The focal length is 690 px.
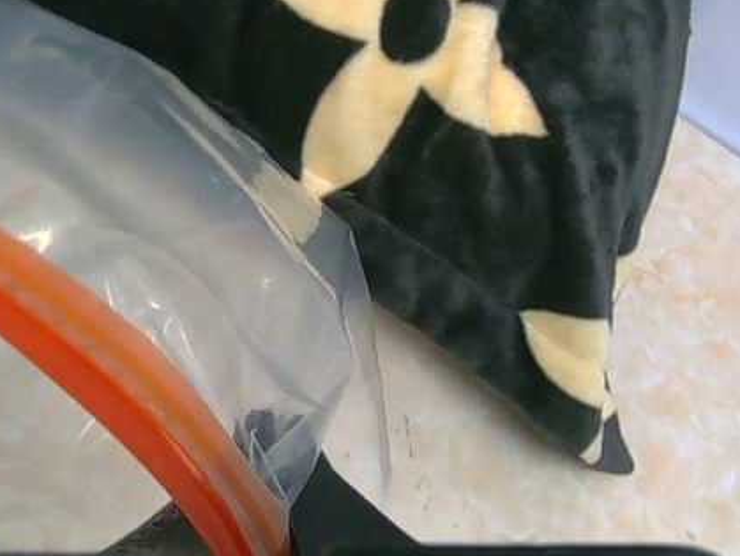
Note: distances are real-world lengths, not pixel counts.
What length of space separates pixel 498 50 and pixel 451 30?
30mm

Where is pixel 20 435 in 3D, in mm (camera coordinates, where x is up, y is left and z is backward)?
(-71, 159, -295)

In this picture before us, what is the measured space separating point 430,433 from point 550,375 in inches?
3.06

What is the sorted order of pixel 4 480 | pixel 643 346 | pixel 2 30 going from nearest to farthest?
1. pixel 4 480
2. pixel 2 30
3. pixel 643 346

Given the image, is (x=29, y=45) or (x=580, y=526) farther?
(x=580, y=526)

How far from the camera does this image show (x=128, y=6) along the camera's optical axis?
0.931ft

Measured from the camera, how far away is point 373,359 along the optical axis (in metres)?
0.39

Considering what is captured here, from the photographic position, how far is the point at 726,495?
1.541 feet

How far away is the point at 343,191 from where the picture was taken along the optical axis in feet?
1.07

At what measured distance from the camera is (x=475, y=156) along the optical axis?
1.025ft

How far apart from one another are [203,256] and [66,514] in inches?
5.87

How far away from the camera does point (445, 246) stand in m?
0.34

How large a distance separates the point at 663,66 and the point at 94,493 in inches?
13.21

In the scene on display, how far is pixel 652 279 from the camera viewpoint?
0.52 metres

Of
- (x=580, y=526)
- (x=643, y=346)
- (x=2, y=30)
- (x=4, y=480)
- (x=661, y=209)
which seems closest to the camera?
(x=4, y=480)

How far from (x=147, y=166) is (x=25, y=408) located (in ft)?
0.47

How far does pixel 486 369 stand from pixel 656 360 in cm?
19.2

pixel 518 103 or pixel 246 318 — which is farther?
pixel 246 318

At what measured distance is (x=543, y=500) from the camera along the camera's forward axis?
40.3 cm

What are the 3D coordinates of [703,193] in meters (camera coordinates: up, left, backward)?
(0.066, -0.266, -0.592)

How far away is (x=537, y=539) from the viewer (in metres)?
0.39

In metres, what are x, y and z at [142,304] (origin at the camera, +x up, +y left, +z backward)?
(-0.013, 0.117, -0.345)
